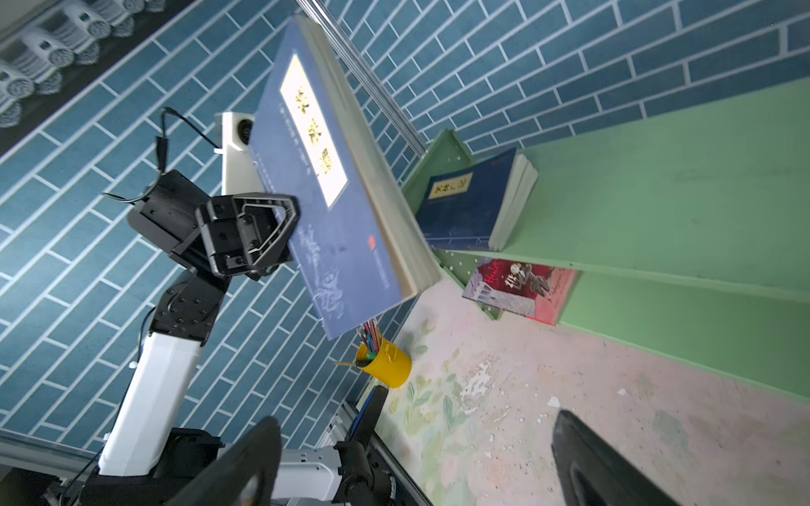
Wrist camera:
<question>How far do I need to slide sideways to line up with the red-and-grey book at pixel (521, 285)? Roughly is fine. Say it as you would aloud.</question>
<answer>right by nineteen centimetres</answer>
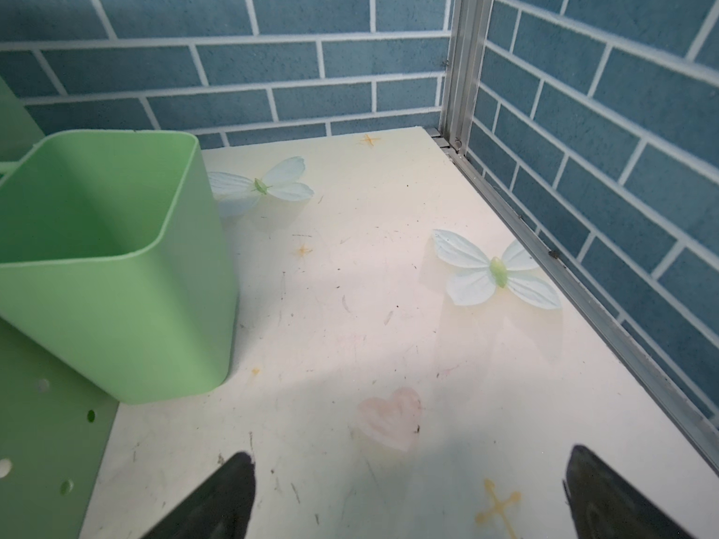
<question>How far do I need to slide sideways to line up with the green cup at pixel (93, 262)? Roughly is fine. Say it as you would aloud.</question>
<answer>left by ten centimetres</answer>
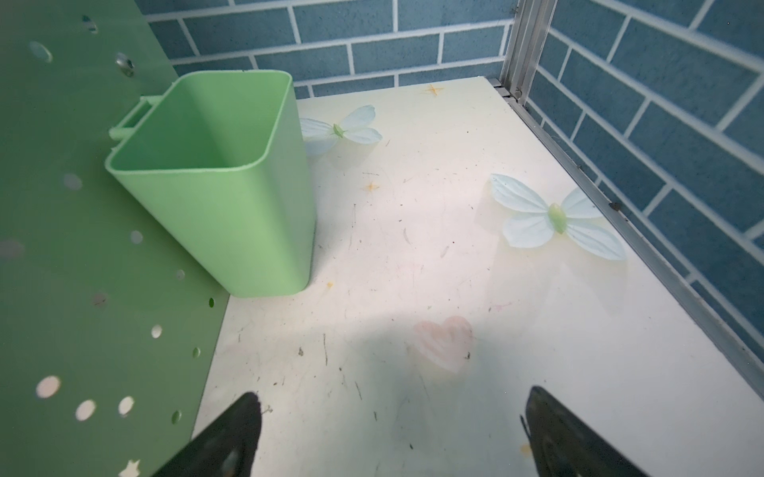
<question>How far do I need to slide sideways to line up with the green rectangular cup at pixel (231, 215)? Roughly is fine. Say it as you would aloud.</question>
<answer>left by seven centimetres</answer>
